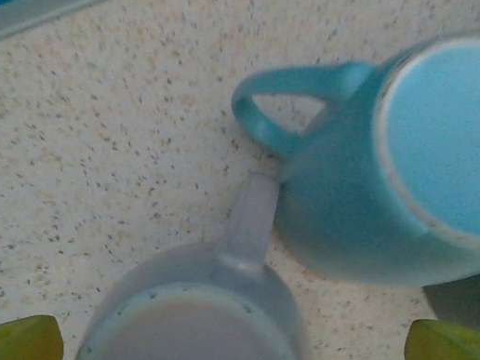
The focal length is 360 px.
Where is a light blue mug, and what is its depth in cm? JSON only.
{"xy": [404, 178], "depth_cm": 8.7}
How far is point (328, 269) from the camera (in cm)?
15.5
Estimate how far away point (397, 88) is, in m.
0.090
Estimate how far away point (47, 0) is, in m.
0.217
